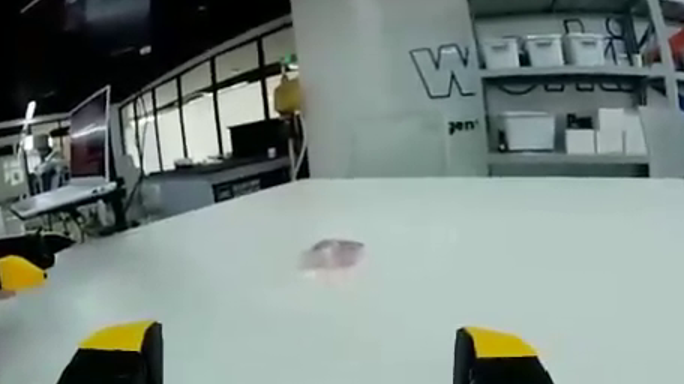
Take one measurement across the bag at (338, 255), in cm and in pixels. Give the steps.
True size ≈ 8.9 cm
Edges: (302, 255), (362, 255)
Size in the image = 362 - 302 = 60 px
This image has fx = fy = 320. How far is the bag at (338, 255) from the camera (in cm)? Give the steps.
Distance from the camera = focal length · true size / size in the image = 320 · 8.9 / 60 = 47.5 cm
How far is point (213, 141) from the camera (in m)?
4.672
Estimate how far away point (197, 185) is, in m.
2.422
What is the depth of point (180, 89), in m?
4.896
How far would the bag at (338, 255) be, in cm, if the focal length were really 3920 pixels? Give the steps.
Distance from the camera = focal length · true size / size in the image = 3920 · 8.9 / 60 = 581.5 cm
